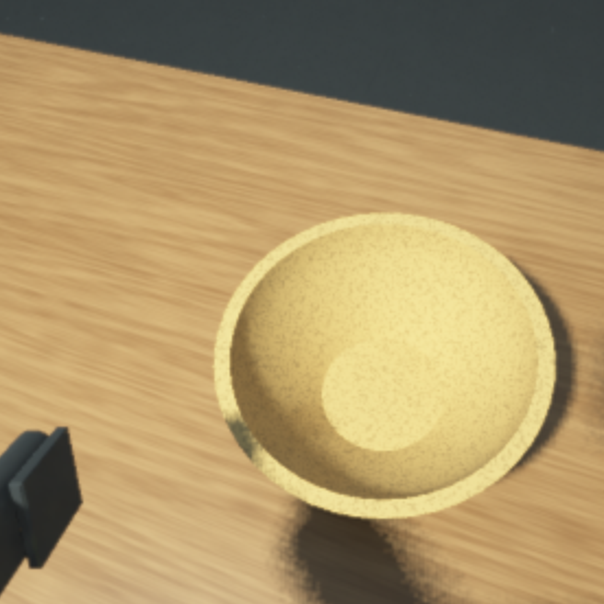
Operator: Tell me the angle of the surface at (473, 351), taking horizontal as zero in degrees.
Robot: 50
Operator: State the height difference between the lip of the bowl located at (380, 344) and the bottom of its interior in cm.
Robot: 3.5
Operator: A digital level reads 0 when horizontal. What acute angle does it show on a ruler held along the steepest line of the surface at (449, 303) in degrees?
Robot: 52
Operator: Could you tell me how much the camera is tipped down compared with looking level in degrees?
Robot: 57
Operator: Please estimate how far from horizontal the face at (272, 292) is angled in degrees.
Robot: 66
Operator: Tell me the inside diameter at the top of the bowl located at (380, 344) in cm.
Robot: 9.1
